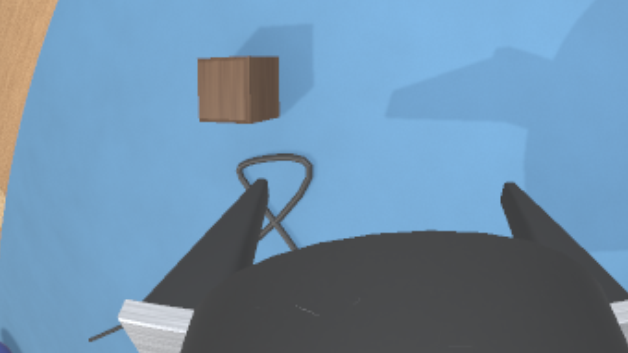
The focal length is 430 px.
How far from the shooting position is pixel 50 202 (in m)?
0.268

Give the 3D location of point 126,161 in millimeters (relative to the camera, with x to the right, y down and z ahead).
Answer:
(-102, -6, 219)

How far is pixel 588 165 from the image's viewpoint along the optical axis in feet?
0.417

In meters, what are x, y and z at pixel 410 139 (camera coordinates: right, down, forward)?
(0.035, -0.013, 0.152)

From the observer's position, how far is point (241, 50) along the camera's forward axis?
173 millimetres

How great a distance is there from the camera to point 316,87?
6.40 inches

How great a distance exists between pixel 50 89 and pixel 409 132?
9.00 inches

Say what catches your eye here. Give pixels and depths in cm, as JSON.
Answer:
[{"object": "block", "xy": [239, 89], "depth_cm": 14.9}]

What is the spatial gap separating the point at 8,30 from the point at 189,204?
200.3 centimetres

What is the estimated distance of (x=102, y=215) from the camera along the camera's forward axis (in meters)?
0.241

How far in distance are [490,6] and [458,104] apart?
3.6cm

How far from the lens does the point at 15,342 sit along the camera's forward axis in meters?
0.389

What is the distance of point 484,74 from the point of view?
5.32 inches

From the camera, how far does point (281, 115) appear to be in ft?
0.564
